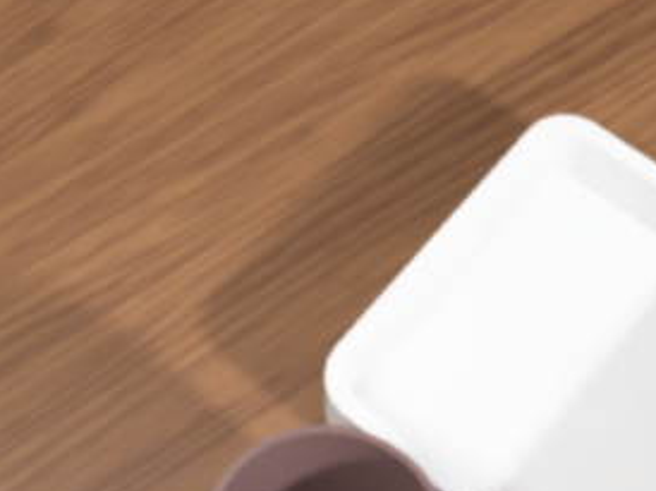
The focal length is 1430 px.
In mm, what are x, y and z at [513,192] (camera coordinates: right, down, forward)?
(77, -22, 603)

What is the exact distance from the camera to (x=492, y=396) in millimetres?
577

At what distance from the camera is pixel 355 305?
59.6cm

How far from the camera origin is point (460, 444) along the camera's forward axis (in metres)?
0.568

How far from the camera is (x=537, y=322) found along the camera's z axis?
0.591m

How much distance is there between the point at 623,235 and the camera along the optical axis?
1.995ft

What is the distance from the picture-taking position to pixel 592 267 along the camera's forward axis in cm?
60.2

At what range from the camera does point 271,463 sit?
1.620 ft

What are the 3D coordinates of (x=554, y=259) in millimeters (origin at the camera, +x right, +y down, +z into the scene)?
(94, 6, 603)

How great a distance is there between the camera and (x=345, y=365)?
1.788ft

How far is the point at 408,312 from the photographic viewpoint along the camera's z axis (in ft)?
1.898
